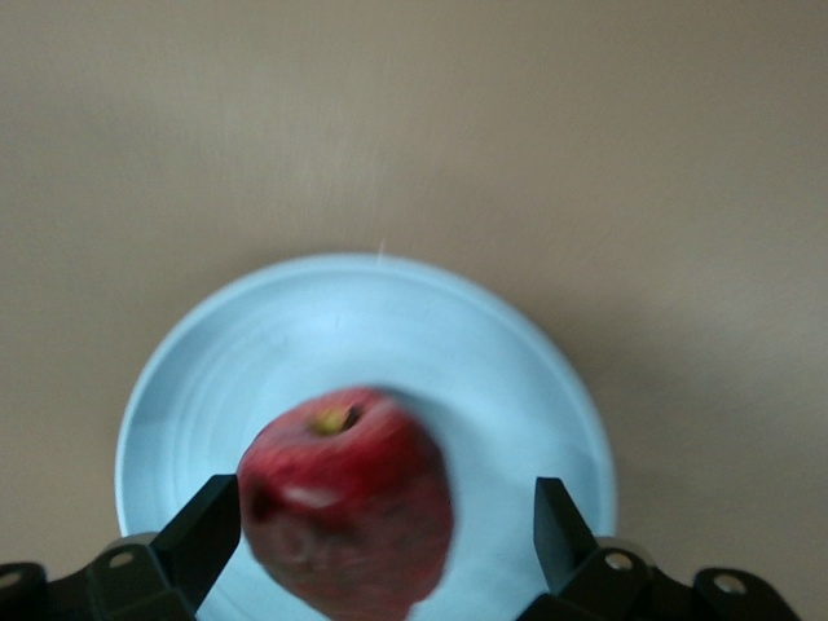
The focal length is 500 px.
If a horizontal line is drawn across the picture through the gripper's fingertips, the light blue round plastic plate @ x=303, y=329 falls above it.
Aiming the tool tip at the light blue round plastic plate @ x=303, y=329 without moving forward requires 35 mm left and 54 mm up.
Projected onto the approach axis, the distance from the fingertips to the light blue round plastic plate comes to 38 mm.
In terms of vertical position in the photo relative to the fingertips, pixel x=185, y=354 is further up.
